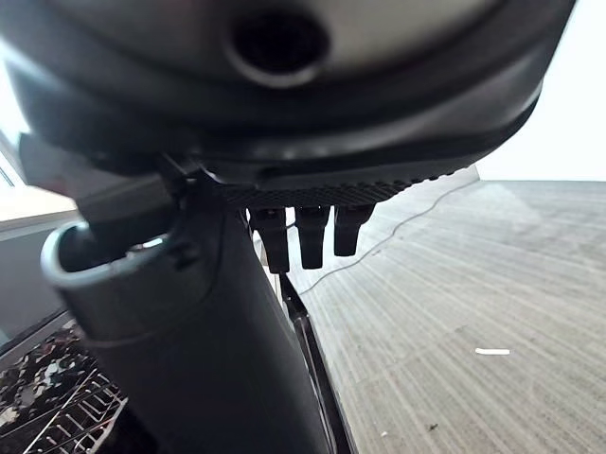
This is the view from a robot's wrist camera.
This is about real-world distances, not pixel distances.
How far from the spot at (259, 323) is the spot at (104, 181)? 1.6 inches
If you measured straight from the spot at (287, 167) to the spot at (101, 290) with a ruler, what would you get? 1.6 inches
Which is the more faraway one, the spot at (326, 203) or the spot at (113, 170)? the spot at (326, 203)
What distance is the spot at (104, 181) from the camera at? 2.0 inches
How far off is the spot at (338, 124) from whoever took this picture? 2.3 inches
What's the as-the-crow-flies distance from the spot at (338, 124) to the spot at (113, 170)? 1.7 inches
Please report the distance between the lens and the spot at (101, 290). 2.0 inches
